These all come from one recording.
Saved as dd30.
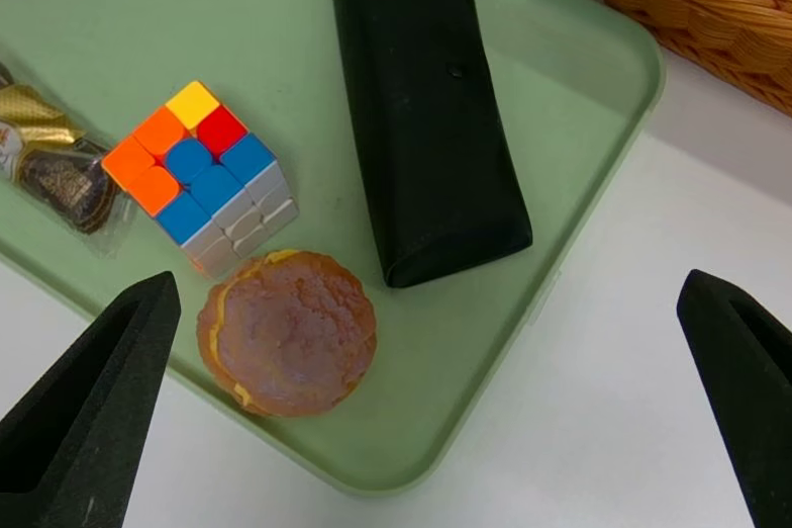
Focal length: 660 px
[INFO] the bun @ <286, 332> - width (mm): 73
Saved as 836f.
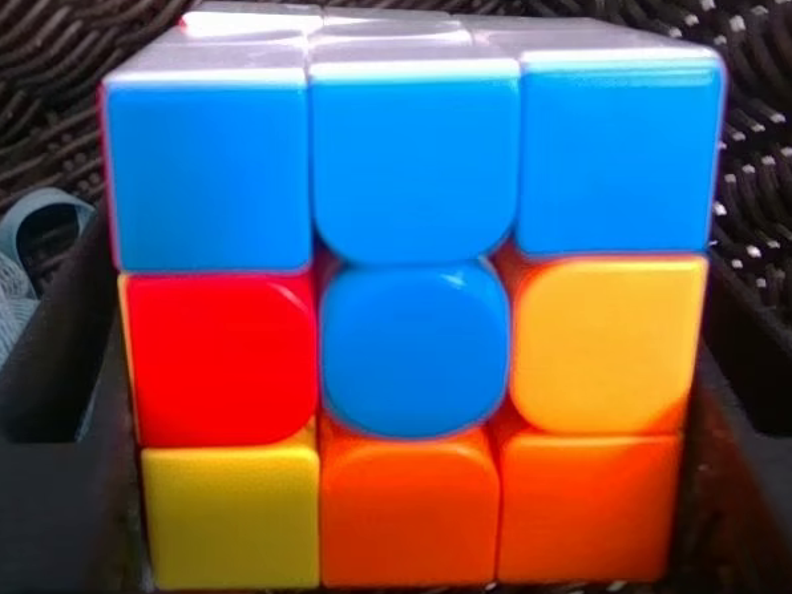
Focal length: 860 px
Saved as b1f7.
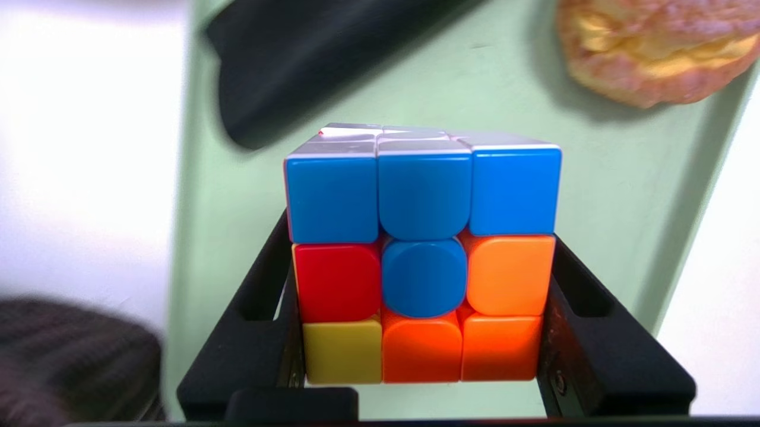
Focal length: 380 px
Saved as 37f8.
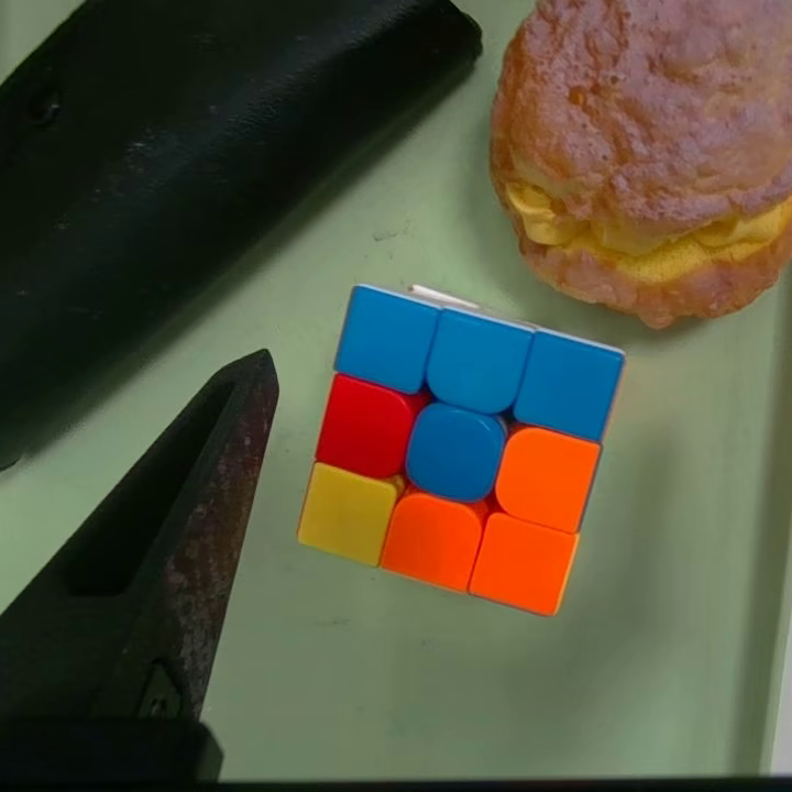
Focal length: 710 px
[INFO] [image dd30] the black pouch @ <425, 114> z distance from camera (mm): 294
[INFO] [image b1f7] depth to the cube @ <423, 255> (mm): 87
